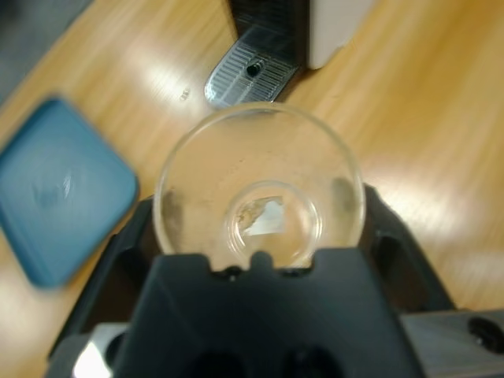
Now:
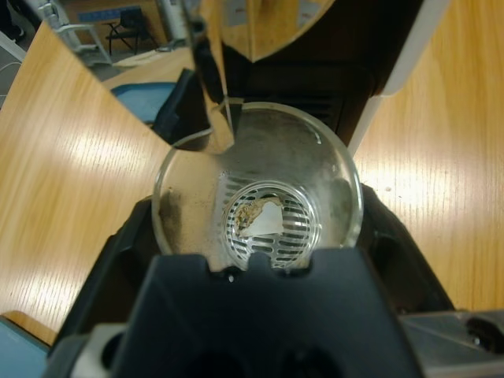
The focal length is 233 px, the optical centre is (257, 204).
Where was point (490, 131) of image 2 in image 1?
[420, 80]
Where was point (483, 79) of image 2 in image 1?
[436, 46]
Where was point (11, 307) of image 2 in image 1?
[74, 103]
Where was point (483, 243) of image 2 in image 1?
[372, 144]
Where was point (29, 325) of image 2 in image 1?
[81, 115]
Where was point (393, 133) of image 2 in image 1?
[353, 64]
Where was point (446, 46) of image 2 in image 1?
[423, 19]
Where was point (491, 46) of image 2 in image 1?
[458, 27]
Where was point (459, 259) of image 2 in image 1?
[351, 148]
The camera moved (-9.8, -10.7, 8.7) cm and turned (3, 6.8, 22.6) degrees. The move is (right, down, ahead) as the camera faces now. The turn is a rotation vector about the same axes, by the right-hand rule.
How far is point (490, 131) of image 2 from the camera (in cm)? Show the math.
Same point in image 1: (420, 80)
Lens distortion: too large to triangulate
Depth ≈ 17.3 cm
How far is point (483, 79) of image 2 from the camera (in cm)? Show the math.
Same point in image 1: (436, 46)
Lens distortion: too large to triangulate
Depth ≈ 18.2 cm
